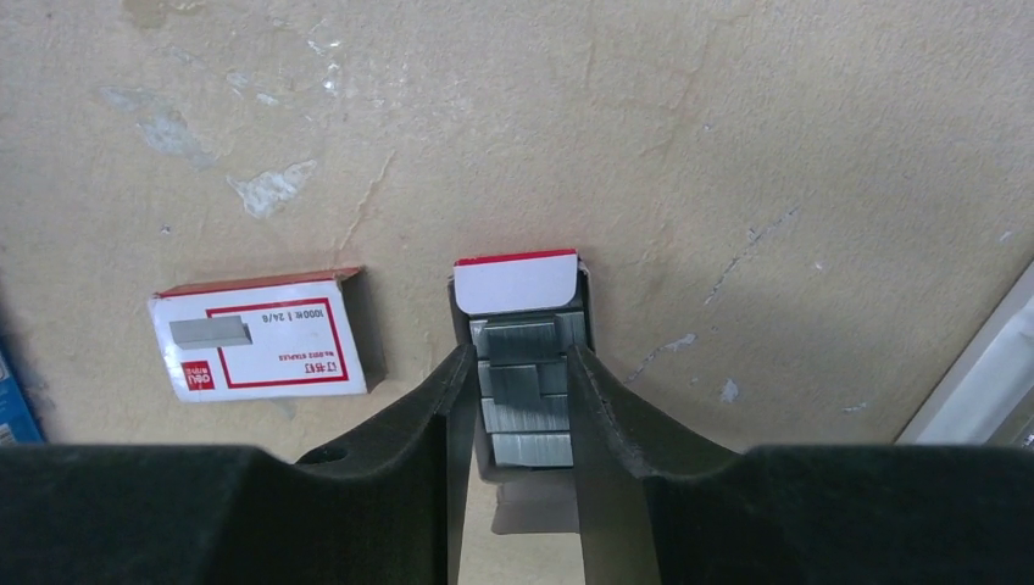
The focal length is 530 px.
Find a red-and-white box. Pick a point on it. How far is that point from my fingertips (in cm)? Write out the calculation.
Where the fingertips would meet: at (521, 355), depth ~ 15.0 cm
Red-and-white box: at (263, 338), depth ~ 16.2 cm
Forward = object depth - fingertip depth = 16.2 - 15.0 = 1.2 cm
Right of the fingertips ~ -7.9 cm
Down from the fingertips ~ -0.4 cm
Straight-line distance = sqrt(forward**2 + right**2 + down**2) = sqrt(1.2**2 + (-7.9)**2 + (-0.4)**2) = 8.0 cm
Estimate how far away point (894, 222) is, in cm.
14.1
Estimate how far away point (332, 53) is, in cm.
15.1
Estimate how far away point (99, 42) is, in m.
0.160
